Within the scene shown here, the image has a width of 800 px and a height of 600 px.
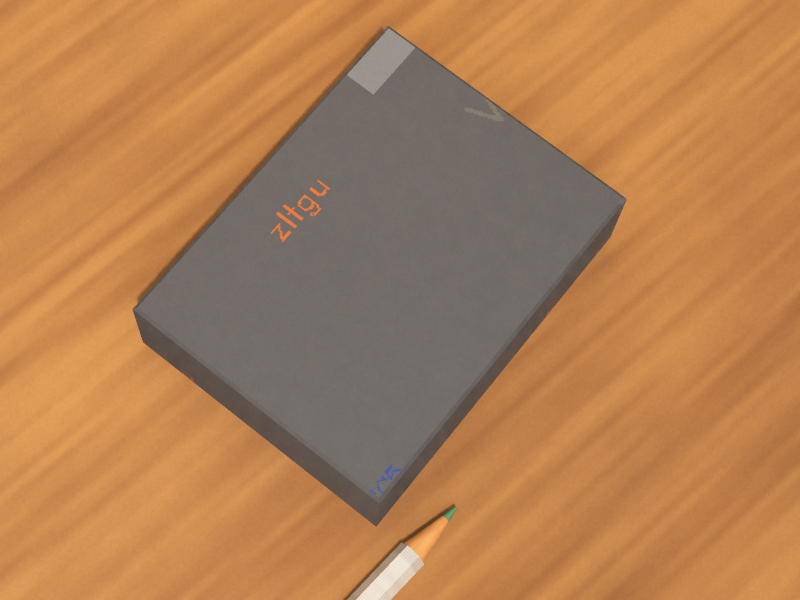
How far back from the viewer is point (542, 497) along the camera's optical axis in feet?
1.297

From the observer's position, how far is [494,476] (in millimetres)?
396

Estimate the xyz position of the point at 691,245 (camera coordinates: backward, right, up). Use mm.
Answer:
(-417, 70, 13)

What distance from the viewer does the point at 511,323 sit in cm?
38.2

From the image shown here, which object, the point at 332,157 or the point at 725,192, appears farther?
the point at 725,192

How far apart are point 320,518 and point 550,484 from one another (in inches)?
2.09

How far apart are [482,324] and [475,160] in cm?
3.9

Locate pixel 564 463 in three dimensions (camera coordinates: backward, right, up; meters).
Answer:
(-0.398, 0.038, -0.038)

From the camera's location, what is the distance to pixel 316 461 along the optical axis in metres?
0.377

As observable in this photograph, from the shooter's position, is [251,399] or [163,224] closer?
[251,399]

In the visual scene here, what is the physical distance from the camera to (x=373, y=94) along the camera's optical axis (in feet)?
1.308

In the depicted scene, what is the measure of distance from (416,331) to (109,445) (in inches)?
3.00

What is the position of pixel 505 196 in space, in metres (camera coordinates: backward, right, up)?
(-0.392, 0.024, 0.023)

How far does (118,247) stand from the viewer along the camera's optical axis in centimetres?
41.1

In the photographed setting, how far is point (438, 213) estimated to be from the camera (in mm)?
390

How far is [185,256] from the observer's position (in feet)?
1.259

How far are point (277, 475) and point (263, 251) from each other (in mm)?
52

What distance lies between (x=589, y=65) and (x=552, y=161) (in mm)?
47

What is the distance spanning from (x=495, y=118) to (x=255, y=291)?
0.069 metres

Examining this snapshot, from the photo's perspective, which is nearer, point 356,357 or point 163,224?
point 356,357

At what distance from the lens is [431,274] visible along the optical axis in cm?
38.5
